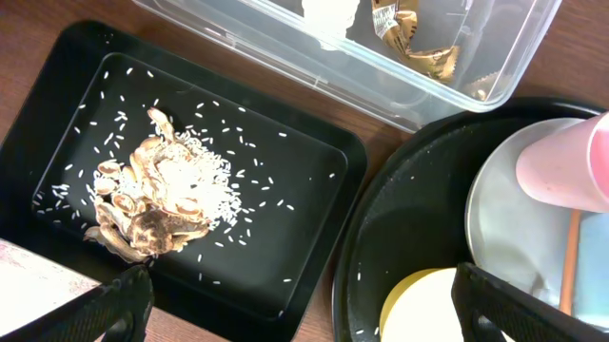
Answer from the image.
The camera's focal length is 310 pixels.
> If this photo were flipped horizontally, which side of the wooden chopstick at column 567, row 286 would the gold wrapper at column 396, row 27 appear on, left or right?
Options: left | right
right
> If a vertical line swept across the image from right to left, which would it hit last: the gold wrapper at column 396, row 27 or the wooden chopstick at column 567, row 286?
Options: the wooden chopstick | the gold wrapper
the gold wrapper
